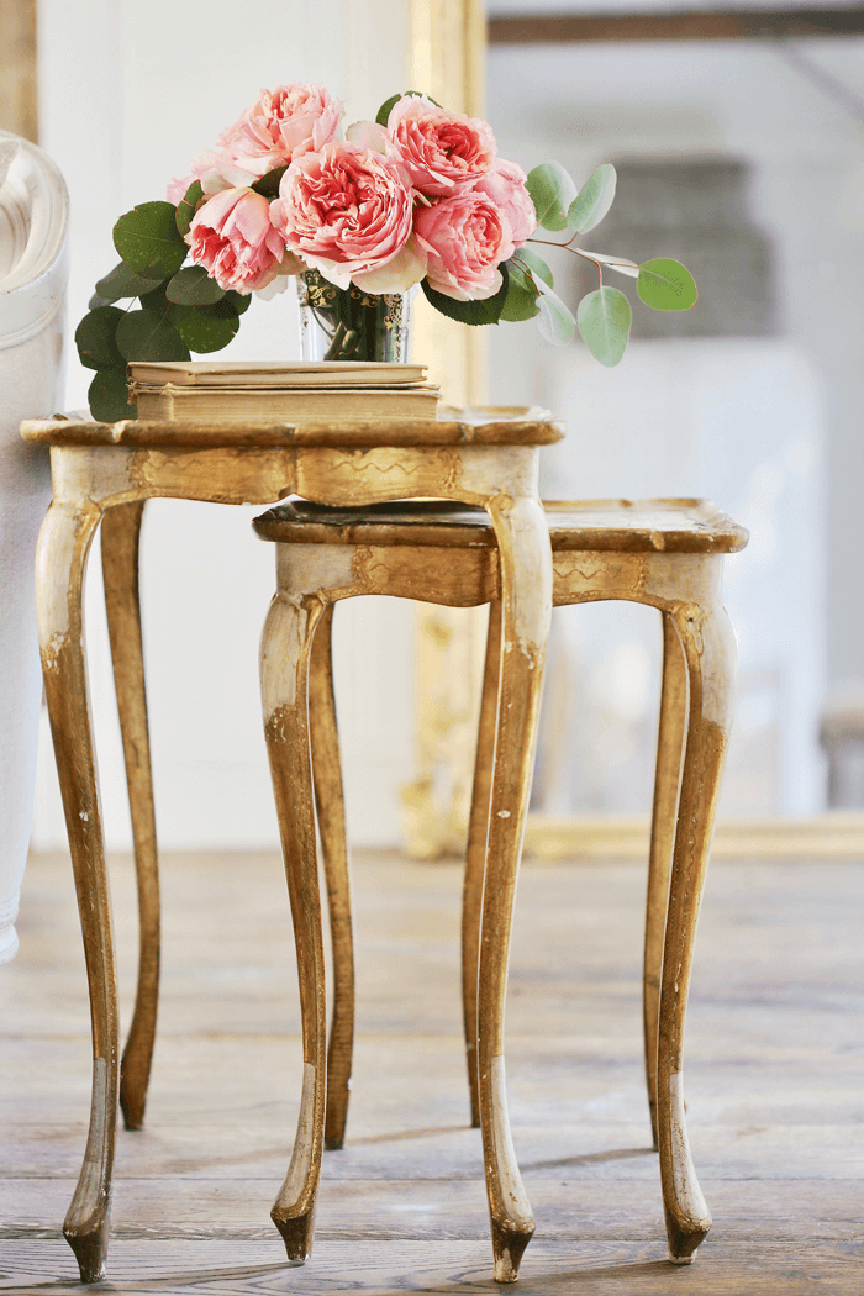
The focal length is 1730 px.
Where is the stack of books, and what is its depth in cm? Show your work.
Position in the image: (280, 391)
Opposite edges: (130, 389), (438, 391)
Size in pixels = √((438 − 130)² + (391 − 389)²) = 308 px
True size ≈ 18.7 cm
Depth = focal length × true size / size in pixels = 1730 × 18.7 / 308 = 105.0 cm
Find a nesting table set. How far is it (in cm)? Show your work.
Position in the image: (307, 735)
Opposite edges: (333, 423), (501, 1279)
Size in pixels = √((501 − 333)² + (1279 − 423)²) = 872 px
True size ≈ 54.9 cm
Depth = focal length × true size / size in pixels = 1730 × 54.9 / 872 = 108.9 cm
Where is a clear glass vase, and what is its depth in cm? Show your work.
Position in the image: (351, 321)
Opposite edges: (301, 309), (409, 337)
Size in pixels = √((409 − 301)² + (337 − 309)²) = 112 px
True size ≈ 7.4 cm
Depth = focal length × true size / size in pixels = 1730 × 7.4 / 112 = 114.3 cm
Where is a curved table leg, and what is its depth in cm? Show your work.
Position in the image: (502, 847)
Opposite edges: (496, 1274), (522, 502)
Size in pixels = √((522 − 496)² + (1274 − 502)²) = 772 px
True size ≈ 47.5 cm
Depth = focal length × true size / size in pixels = 1730 × 47.5 / 772 = 106.4 cm
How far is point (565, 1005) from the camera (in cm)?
150.5
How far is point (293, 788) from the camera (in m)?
1.09
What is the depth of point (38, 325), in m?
1.12
